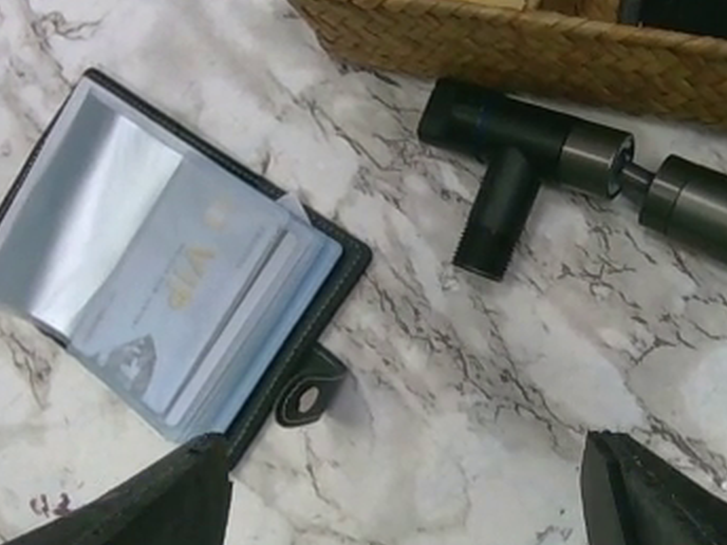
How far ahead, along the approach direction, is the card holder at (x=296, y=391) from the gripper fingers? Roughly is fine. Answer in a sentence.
The approach depth from the fingertips to the card holder at (x=296, y=391) is about 0.10 m.
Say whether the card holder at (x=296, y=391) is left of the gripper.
yes
